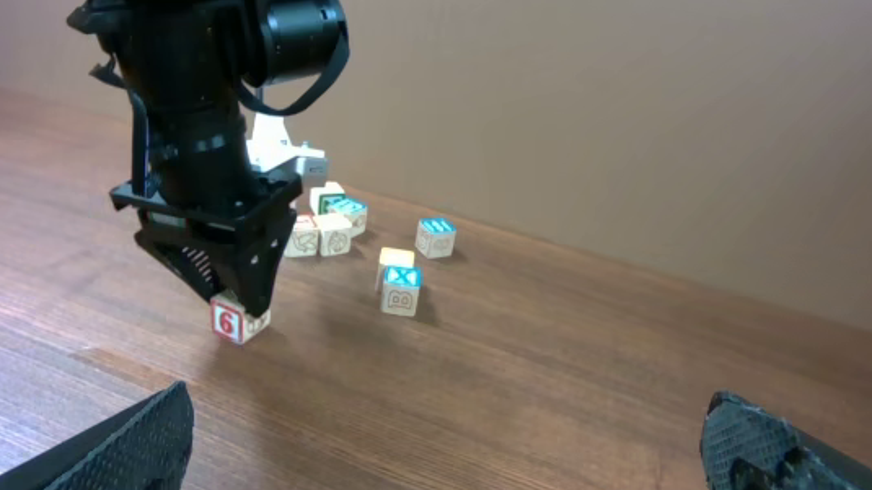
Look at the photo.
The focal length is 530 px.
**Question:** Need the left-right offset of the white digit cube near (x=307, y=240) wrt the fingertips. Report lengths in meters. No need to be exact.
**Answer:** left by 0.14

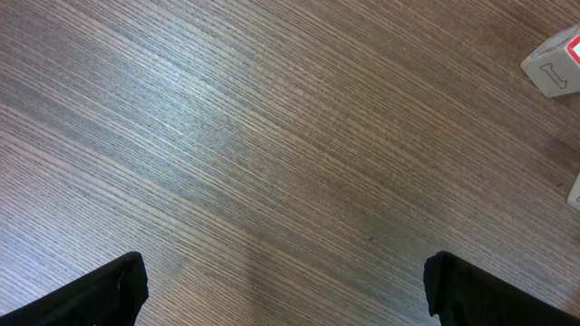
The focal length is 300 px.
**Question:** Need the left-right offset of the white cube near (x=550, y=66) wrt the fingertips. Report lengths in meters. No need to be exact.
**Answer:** right by 0.16

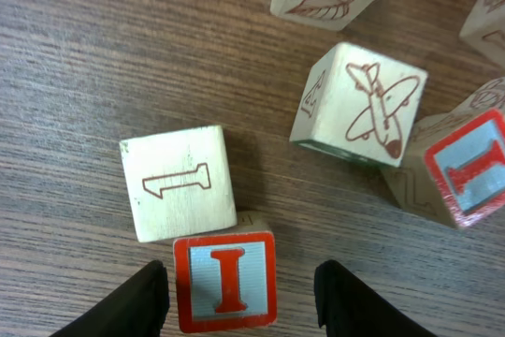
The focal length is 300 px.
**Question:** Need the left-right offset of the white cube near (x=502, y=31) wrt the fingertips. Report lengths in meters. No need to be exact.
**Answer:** right by 0.09

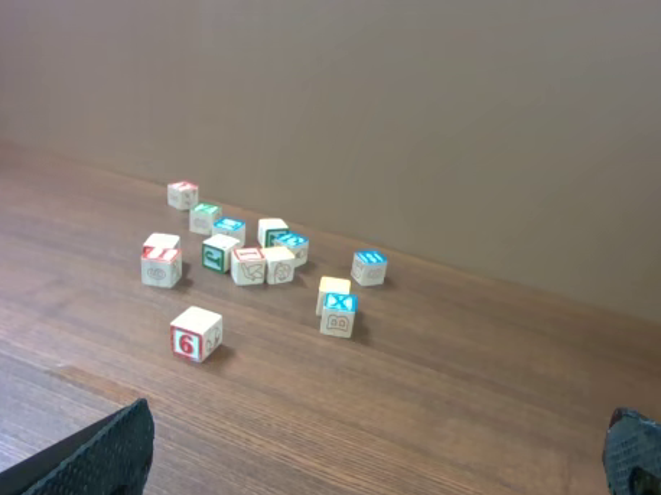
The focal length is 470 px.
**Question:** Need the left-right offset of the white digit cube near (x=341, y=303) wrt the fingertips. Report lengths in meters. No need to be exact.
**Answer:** left by 0.04

